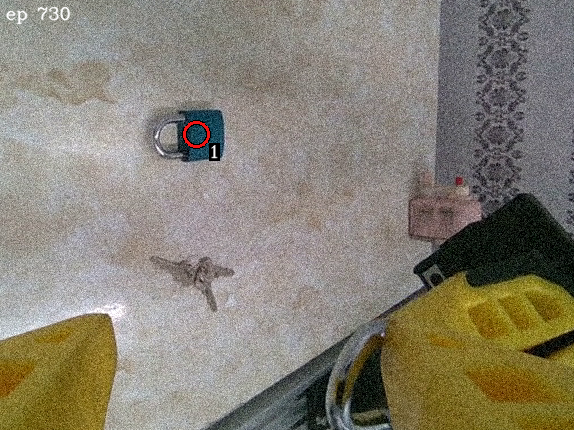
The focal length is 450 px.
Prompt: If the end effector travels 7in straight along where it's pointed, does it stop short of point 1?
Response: yep

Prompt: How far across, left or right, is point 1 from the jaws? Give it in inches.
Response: 1.5in left

